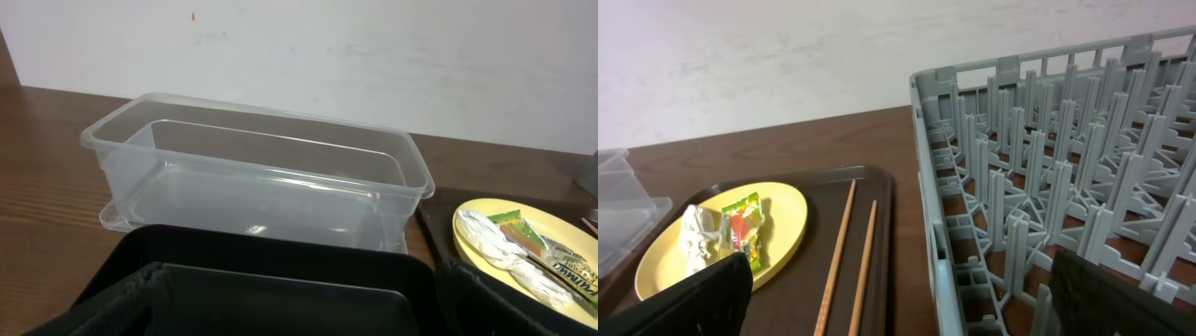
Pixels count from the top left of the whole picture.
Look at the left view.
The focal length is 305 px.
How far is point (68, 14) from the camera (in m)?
0.524
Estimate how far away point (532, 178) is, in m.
0.520
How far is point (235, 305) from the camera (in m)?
0.254
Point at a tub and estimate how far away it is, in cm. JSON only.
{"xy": [262, 178], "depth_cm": 25.9}
